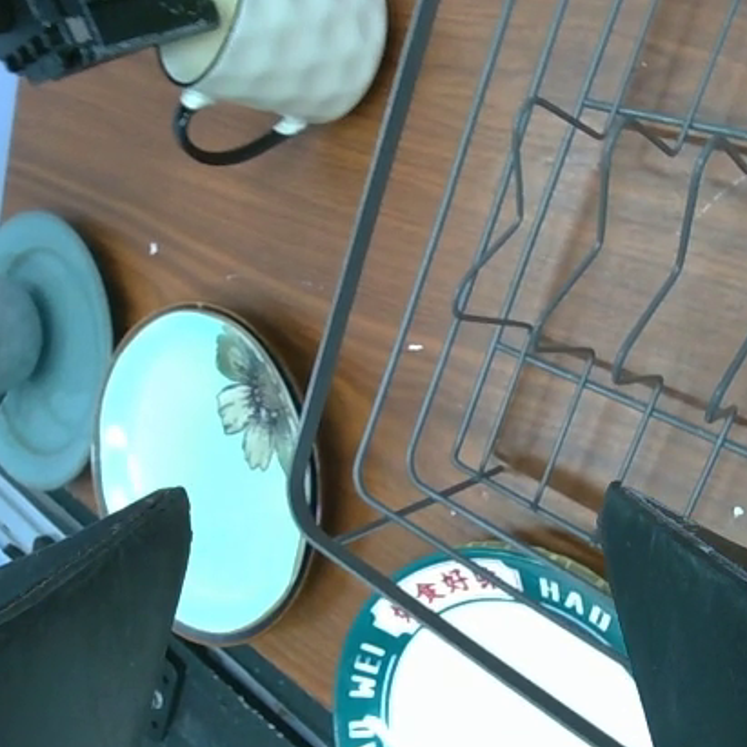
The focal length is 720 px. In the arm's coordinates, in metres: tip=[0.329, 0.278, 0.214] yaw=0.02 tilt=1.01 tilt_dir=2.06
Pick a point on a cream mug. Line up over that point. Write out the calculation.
Cream mug: pixel (295, 49)
Where the gripper would land: (664, 442)
Offset right in the image ≈ -0.150 m
Offset up in the image ≈ 0.184 m
Image right, in the arm's axes = (cos(yaw), sin(yaw)) = (cos(0.02), sin(0.02)) = (1.000, 0.020)
Image up, in the arm's axes = (-sin(yaw), cos(yaw)) = (-0.020, 1.000)
Move = offset right × image right + offset up × image up = -0.150 × (1.000, 0.020) + 0.184 × (-0.020, 1.000) = (-0.154, 0.181) m
New position = tip + move = (0.329, 0.278) + (-0.154, 0.181) = (0.175, 0.459) m
Length of the move = √((-0.154)² + 0.181²) = 0.238 m
Lined up to begin with (within 0.02 m)? 0.238 ≥ 0.02, so no
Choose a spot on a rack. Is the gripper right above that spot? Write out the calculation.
Rack: pixel (715, 155)
Where the gripper would land: (664, 442)
Offset right in the image ≈ 0.021 m
Offset up in the image ≈ 0.119 m
Image right, in the arm's axes = (cos(yaw), sin(yaw)) = (cos(0.02), sin(0.02)) = (1.000, 0.020)
Image up, in the arm's axes = (-sin(yaw), cos(yaw)) = (-0.020, 1.000)
Move = offset right × image right + offset up × image up = 0.021 × (1.000, 0.020) + 0.119 × (-0.020, 1.000) = (0.019, 0.119) m
New position = tip + move = (0.329, 0.278) + (0.019, 0.119) = (0.348, 0.397) m
Length of the move = √(0.019² + 0.119²) = 0.121 m
Lined up (within 0.02 m)? 0.121 ≥ 0.02, so no
